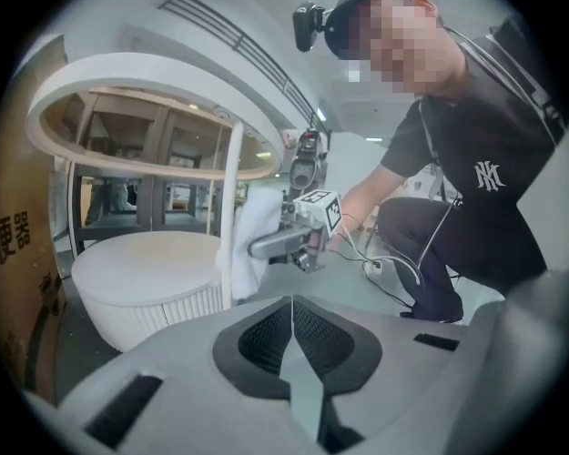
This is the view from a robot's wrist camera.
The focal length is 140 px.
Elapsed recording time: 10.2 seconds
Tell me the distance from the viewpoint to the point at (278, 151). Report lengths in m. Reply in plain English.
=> 0.207 meters.
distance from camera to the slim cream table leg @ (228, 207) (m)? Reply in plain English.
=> Roughly 0.150 meters from the viewpoint.
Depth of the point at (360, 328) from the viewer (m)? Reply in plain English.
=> It's roughly 0.056 meters from the lens.
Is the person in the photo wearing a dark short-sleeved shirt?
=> Yes, the person is wearing a dark short-sleeved shirt.
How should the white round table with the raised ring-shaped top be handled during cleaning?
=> It should be wiped gently with a soft material, taking care not to knock its slender upright supports.
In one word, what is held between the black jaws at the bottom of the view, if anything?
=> Nothing
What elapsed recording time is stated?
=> 10.2 seconds
